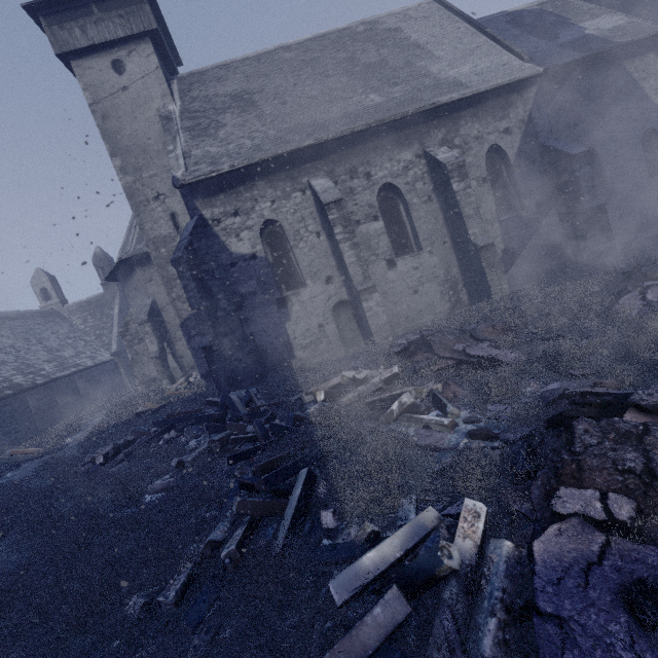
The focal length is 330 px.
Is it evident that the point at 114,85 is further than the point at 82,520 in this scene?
Yes

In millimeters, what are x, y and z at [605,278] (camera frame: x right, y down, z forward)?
(6844, -1262, 8156)

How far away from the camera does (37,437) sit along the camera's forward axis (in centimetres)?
1575

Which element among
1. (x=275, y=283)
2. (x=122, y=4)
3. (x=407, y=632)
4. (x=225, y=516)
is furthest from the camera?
(x=122, y=4)

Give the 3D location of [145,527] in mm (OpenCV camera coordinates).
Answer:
(-2691, 2917, 4824)

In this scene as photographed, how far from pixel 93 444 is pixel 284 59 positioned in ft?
54.6

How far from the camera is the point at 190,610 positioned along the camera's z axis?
308cm

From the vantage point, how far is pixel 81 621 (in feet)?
10.8

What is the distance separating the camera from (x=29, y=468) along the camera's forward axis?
11984mm

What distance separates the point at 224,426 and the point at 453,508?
6.17m

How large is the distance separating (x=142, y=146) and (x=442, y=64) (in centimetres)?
1203

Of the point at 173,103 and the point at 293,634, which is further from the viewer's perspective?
the point at 173,103

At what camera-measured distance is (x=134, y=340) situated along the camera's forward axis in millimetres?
19141

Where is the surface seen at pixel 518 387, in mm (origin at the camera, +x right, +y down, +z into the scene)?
(2977, 912, 5164)

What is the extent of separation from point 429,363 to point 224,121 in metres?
11.6

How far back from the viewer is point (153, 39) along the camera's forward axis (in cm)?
1282

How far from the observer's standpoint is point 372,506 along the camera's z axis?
3506 mm

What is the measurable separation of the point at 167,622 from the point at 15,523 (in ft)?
18.9

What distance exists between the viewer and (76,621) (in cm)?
334

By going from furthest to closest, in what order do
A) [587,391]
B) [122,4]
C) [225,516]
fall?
1. [122,4]
2. [225,516]
3. [587,391]

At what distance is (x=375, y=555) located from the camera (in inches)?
109

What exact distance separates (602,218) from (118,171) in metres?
17.8

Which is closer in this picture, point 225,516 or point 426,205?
point 225,516
